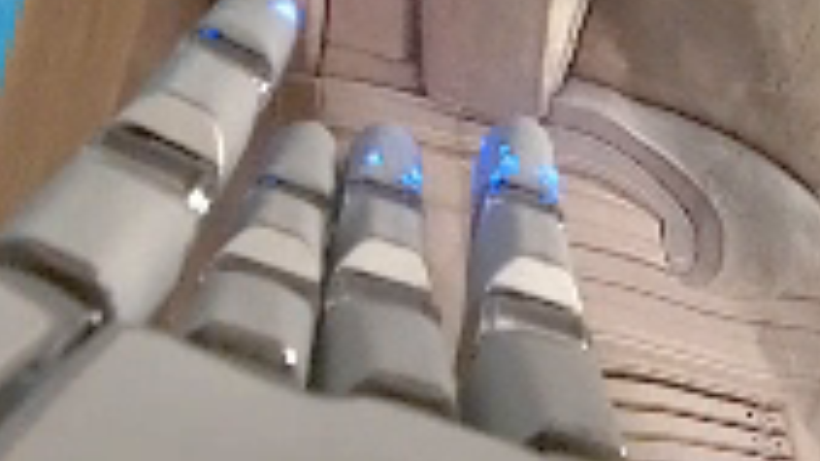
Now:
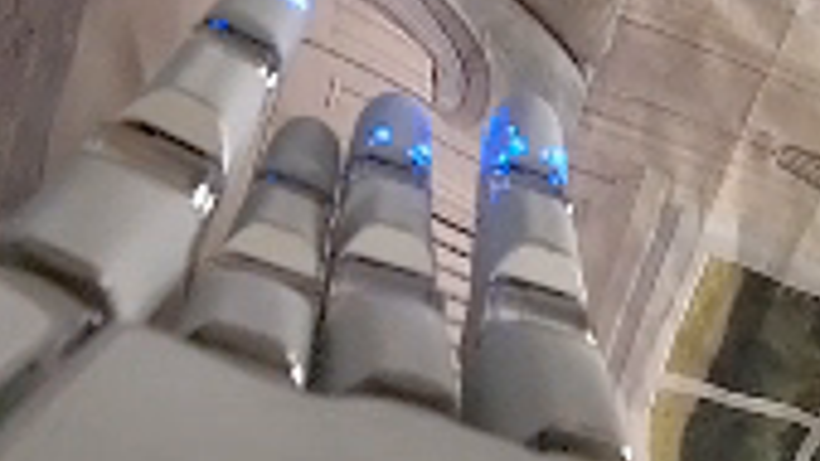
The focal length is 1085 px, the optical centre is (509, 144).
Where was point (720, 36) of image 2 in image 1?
out of view
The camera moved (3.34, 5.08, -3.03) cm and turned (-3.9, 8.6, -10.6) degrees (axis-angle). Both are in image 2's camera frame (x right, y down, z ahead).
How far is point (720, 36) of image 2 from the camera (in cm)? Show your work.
Match in image 1: out of view, so can't triangulate
Depth ≈ 65.7 cm
